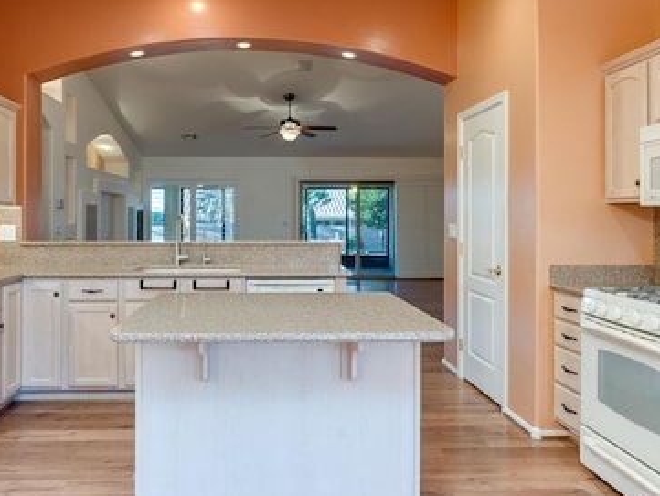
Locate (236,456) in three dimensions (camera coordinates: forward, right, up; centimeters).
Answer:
(224, -34, -75)

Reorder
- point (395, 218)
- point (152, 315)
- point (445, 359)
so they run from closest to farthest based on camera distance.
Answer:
point (152, 315) < point (445, 359) < point (395, 218)

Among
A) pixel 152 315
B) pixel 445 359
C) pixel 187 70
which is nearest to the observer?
pixel 152 315

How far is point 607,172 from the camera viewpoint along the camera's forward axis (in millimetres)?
3488

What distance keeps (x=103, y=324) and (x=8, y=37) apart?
6.96 ft

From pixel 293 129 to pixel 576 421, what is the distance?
208 inches

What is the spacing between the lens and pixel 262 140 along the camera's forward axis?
1069 centimetres

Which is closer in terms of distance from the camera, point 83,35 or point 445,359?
point 83,35

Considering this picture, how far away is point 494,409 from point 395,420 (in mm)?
1951

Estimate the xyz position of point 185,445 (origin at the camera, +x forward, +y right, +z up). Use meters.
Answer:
(2.21, -0.52, -0.70)

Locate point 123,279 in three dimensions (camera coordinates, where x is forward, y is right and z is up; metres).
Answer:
(3.93, -1.36, -0.20)

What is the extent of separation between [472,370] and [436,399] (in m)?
0.46

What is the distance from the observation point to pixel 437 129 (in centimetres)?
1018

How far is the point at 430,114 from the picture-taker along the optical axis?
9512mm

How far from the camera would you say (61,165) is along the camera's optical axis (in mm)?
6599

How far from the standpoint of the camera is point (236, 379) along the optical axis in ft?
7.30

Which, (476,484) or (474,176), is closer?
(476,484)

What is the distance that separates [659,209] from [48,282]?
371 cm

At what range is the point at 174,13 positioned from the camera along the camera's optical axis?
162 inches

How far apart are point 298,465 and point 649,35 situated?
3.06 metres

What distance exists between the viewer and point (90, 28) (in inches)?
161

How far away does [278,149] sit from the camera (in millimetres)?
11277

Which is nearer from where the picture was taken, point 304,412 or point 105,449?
point 304,412
